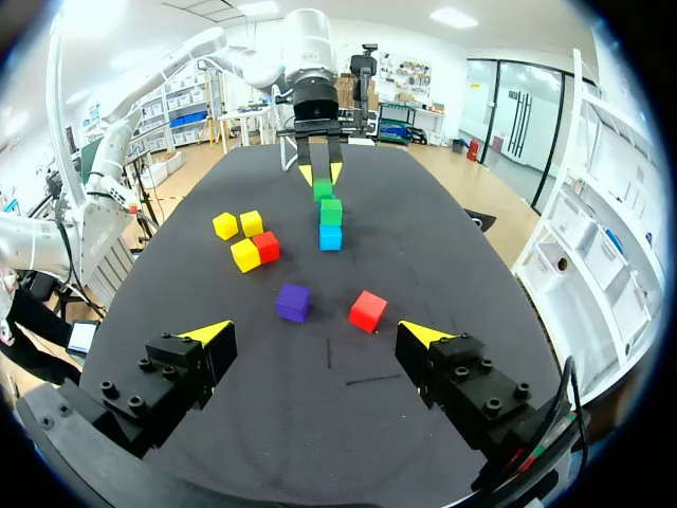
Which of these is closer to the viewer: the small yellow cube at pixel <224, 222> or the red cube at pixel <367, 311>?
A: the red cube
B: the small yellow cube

A

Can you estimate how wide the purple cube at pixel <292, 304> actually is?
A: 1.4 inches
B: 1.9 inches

A

